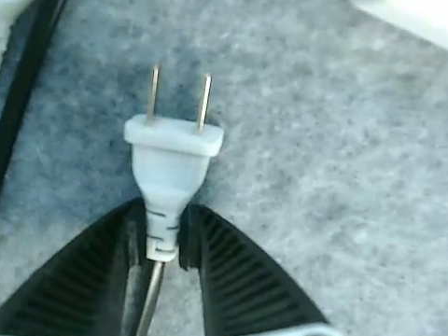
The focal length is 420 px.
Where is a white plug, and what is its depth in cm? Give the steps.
Pixel: (172, 149)
Edges: (132, 148), (204, 177)
Size in the image = sqrt((204 - 132)^2 + (177 - 148)^2) = 78 px
Actual size ≈ 2.0 cm
Depth = focal length * actual size / size in the image = 420 * 2.0 / 78 = 10.8 cm
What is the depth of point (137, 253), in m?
0.109
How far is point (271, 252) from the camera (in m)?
0.118
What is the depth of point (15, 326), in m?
0.079
